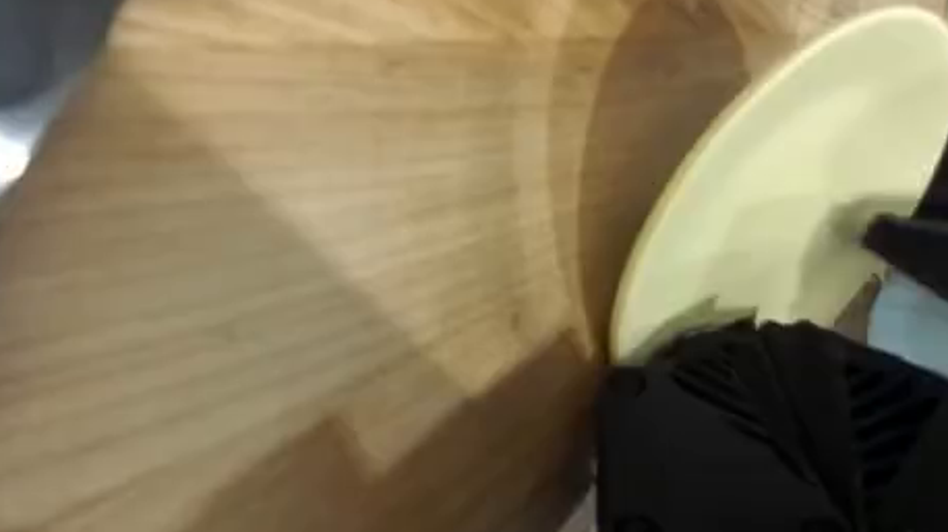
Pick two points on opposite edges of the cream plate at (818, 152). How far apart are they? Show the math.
Actual size: about 9.0 cm
Opposite edges: (686, 331), (941, 20)
Size in the image = sqrt((941 - 686)^2 + (331 - 20)^2) = 402 px
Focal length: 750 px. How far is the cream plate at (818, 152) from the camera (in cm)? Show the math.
Depth = focal length * actual size / size in the image = 750 * 9.0 / 402 = 16.8 cm
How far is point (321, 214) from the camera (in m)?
0.099
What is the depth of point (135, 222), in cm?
7.8
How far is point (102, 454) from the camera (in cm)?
7.9
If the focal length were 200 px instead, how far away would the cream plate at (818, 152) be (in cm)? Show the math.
Depth = focal length * actual size / size in the image = 200 * 9.0 / 402 = 4.5 cm
